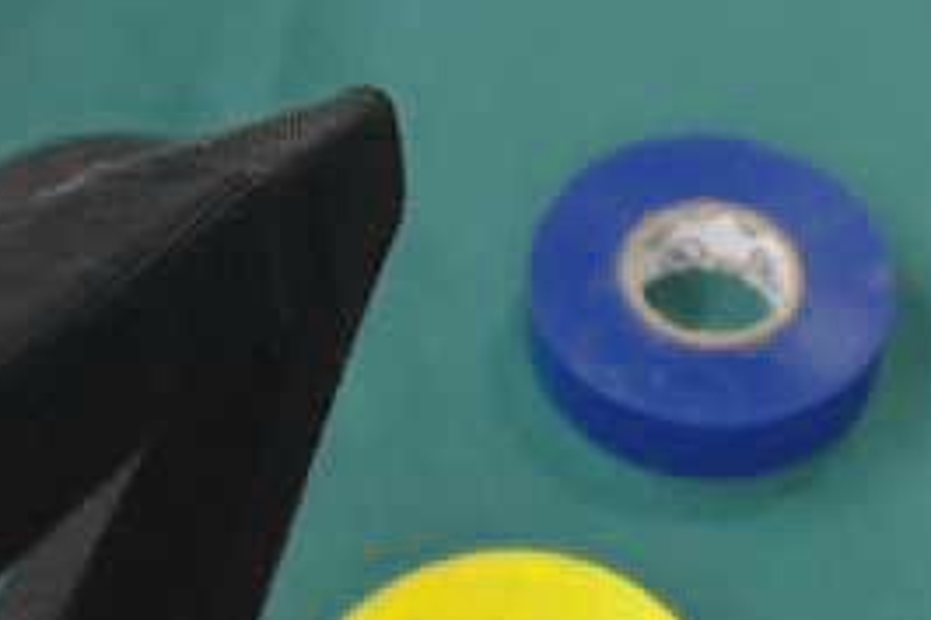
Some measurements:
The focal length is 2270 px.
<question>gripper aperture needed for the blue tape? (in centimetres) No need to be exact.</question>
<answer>7</answer>
